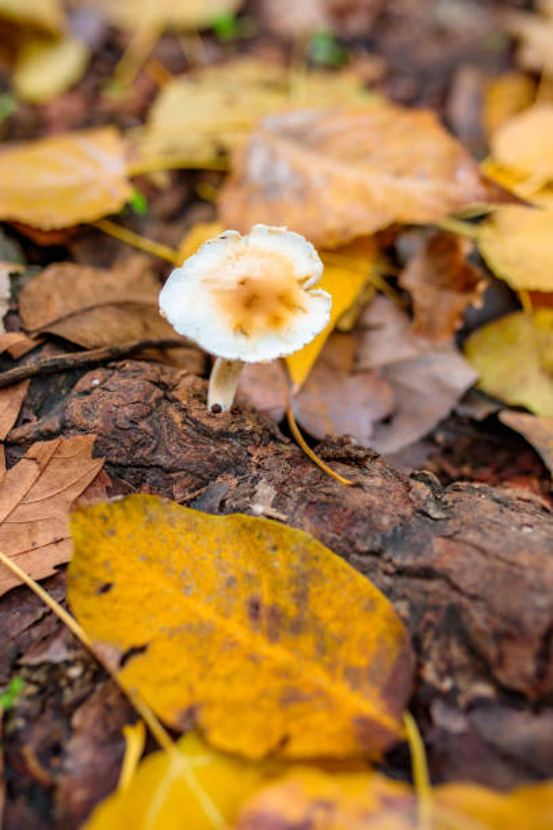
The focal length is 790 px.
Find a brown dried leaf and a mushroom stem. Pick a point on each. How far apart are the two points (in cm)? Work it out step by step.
Brown dried leaf: at (353, 174), depth ~ 22.5 cm
Mushroom stem: at (224, 384), depth ~ 17.2 cm
Gap across the image ~ 7.0 cm
Depth gap = 22.5 - 17.2 = 5.3 cm
Straight-line distance = sqrt(gap across the image**2 + depth gap**2) = sqrt(7.0**2 + 5.3**2) = 8.8 cm
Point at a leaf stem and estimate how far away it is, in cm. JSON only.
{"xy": [309, 449], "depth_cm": 16.9}
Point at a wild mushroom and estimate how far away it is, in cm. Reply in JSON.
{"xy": [247, 301], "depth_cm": 16.0}
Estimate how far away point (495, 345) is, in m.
0.21
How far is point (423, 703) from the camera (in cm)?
13.7
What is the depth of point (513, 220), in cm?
22.2
